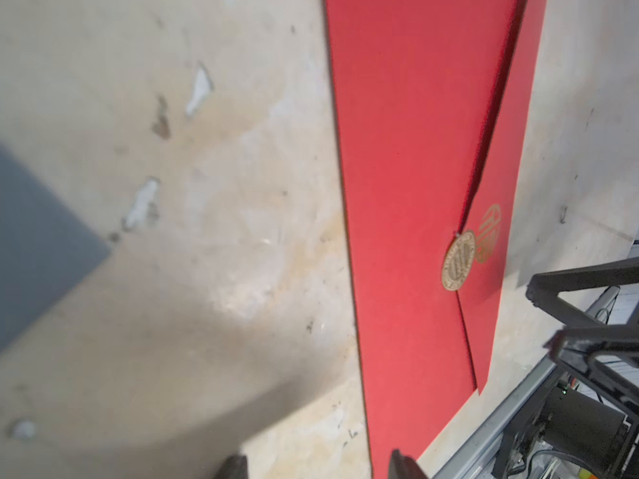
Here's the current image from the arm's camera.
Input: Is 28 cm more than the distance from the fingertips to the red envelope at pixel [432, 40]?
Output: yep
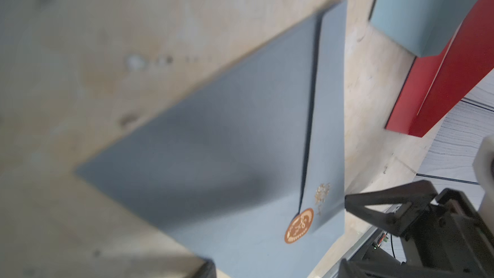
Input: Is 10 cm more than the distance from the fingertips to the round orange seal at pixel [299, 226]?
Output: yep
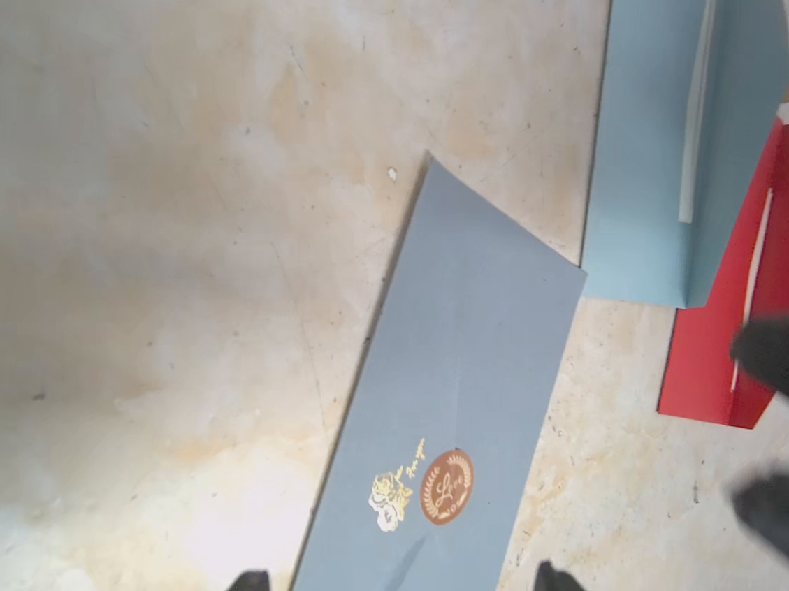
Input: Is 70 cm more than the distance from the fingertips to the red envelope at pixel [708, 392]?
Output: yep
